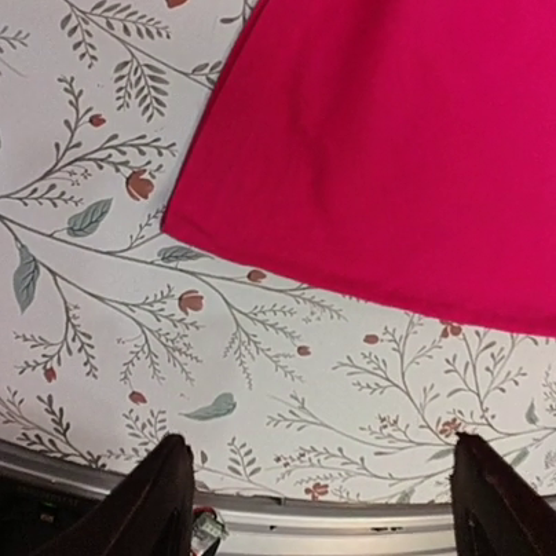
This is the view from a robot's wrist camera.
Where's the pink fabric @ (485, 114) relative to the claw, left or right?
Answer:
right
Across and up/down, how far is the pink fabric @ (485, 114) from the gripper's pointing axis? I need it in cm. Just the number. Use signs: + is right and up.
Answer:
[8.4, 3.7]
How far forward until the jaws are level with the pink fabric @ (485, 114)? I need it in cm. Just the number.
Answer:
16.9
